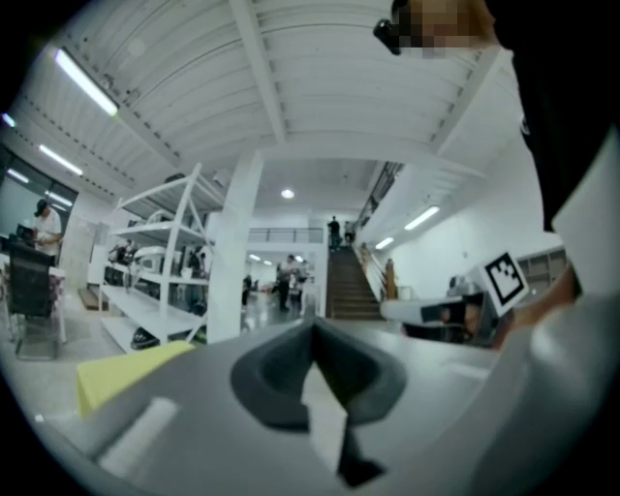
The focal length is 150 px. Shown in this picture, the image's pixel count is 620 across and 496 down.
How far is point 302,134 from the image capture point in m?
1.58

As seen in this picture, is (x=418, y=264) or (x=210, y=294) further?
(x=418, y=264)

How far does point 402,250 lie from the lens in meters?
4.68

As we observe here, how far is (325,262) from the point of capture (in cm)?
313.3

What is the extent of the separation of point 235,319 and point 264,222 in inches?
258.19

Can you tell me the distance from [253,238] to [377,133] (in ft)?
22.16

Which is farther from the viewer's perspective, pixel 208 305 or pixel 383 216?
pixel 383 216

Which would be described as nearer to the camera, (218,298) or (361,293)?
(218,298)

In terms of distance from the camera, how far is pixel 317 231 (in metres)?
7.14

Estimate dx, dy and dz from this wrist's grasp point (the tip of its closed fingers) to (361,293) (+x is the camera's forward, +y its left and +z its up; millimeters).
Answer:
(3542, -1358, -1145)

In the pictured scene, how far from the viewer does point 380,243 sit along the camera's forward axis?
5338 millimetres

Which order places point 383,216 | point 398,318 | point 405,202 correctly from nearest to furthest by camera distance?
1. point 398,318
2. point 405,202
3. point 383,216

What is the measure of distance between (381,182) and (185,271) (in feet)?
15.51

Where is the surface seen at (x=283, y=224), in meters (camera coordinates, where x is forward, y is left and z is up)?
(7.314, 1.366, 1.205)

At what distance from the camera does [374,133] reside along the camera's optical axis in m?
1.48

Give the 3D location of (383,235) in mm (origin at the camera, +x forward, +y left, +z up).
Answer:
(5134, -2735, 449)

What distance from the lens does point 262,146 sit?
62.00 inches

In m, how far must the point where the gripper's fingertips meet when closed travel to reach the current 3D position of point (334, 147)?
1.92

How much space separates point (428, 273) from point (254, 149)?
4.75 meters

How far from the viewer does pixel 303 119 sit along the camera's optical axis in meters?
1.40

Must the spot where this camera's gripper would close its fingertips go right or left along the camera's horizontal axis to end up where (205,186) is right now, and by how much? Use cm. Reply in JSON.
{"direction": "left", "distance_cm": 98.8}

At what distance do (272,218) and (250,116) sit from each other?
20.208 ft

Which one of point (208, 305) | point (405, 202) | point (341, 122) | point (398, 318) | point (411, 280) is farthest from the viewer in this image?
point (411, 280)

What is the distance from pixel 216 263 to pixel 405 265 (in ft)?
17.36

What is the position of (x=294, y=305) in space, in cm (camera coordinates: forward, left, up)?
(432.0, 49.8, -179.0)

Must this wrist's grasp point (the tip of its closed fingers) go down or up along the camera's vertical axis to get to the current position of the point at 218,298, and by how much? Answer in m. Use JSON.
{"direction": "down", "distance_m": 0.406}

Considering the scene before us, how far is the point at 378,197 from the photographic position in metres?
4.30
